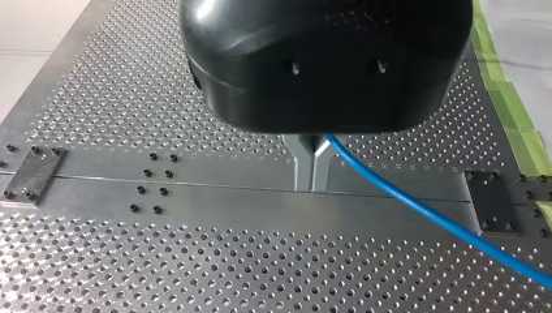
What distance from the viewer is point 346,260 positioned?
48.3cm

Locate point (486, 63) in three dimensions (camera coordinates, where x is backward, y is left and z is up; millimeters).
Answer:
(-735, -380, 195)

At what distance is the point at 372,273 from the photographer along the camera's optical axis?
1.537ft

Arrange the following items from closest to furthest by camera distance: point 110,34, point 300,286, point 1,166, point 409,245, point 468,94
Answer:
point 300,286 < point 409,245 < point 1,166 < point 468,94 < point 110,34

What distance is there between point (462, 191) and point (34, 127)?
64.3 centimetres

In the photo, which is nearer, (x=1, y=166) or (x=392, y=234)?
(x=392, y=234)

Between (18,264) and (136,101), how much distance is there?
11.85 inches

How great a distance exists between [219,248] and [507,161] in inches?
17.02

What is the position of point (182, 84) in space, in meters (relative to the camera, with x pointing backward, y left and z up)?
(-0.687, 0.169, 0.147)

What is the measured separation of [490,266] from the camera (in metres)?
0.477

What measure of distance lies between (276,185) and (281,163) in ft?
0.137

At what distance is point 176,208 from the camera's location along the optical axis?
20.58 inches

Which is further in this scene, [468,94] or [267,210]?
[468,94]

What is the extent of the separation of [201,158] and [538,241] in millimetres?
460

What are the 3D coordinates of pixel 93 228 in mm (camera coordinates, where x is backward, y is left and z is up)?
(-503, 237, -76)

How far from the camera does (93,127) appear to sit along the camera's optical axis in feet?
2.025

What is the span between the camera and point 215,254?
0.481 metres

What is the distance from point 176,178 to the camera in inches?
21.83

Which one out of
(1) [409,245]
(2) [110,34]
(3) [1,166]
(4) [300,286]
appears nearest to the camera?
(4) [300,286]

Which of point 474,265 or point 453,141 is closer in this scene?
point 474,265

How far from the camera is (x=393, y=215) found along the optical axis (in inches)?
20.45

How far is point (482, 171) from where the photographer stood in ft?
1.857

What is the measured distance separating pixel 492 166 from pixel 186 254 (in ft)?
1.461
